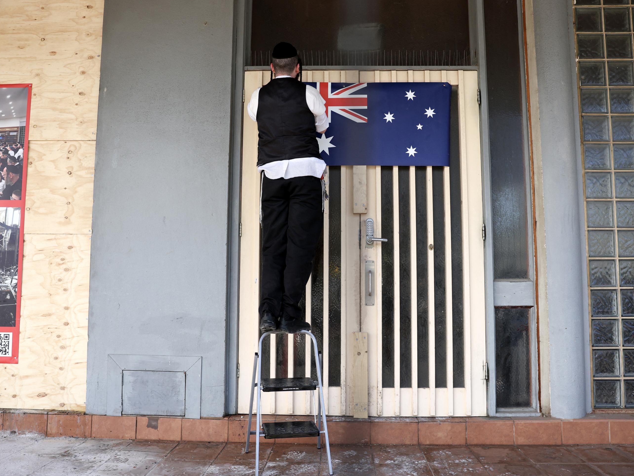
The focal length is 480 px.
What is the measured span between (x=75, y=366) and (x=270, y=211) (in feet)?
6.09

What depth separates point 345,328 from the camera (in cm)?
344

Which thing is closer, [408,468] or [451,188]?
[408,468]

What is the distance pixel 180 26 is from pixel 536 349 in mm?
3485

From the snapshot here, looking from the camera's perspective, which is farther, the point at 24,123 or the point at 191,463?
the point at 24,123

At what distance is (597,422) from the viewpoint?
319 cm

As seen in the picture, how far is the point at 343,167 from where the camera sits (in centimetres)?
355

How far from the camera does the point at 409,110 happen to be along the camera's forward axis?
3.55 meters

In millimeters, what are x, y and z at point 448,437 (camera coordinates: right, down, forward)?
(882, 1340, 3215)

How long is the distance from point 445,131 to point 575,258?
4.20 feet

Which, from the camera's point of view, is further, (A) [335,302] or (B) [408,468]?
(A) [335,302]

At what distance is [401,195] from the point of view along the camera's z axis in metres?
3.54

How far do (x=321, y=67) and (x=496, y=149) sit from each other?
145cm

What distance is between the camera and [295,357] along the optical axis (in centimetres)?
348

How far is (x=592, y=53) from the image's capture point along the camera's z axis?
140 inches

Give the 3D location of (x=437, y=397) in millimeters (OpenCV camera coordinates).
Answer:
(855, 1128, 3399)

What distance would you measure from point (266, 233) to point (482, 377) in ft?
6.02

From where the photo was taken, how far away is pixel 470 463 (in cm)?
285

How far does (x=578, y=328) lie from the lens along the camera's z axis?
10.8 feet

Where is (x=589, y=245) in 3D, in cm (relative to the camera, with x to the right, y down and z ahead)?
(198, 5, 345)

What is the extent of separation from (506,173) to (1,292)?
12.5 ft
